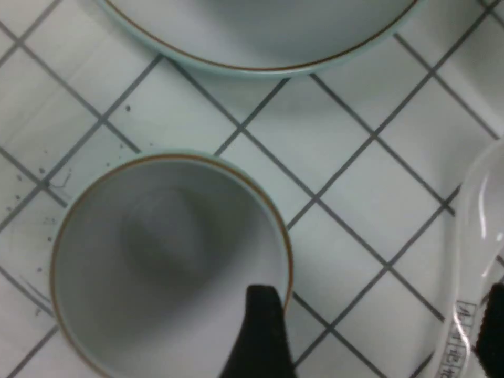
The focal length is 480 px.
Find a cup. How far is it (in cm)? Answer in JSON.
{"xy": [165, 252], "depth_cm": 21.6}
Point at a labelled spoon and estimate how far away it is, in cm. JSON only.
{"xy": [486, 210], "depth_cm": 22.1}
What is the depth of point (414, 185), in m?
0.227
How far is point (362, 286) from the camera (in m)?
0.229
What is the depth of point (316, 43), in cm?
20.5
